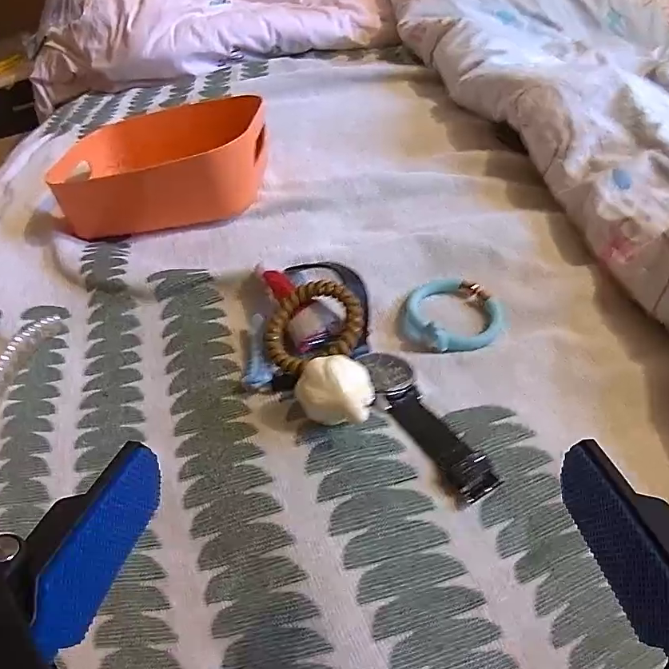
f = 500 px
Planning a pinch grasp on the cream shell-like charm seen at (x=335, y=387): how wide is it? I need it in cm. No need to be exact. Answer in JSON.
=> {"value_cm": 4}
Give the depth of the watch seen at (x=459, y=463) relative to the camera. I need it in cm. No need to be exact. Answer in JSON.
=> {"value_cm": 22}
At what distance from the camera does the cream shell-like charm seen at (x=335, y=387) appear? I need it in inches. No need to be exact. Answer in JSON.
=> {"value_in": 9}
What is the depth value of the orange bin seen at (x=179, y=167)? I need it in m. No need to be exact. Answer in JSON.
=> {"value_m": 0.35}
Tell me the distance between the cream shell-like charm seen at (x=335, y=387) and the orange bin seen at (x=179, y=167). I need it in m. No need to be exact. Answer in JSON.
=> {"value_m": 0.23}
